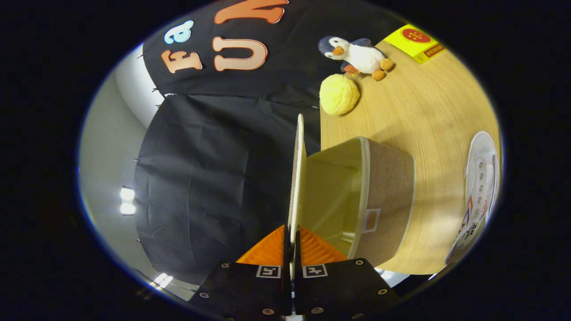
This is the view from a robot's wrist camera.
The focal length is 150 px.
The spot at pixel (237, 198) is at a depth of 857 millimeters.
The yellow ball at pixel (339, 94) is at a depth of 398 millimeters.
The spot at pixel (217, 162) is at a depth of 876 millimeters.
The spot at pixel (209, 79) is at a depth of 736 millimeters.
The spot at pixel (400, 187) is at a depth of 189 millimeters.
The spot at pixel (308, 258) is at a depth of 82 millimeters.
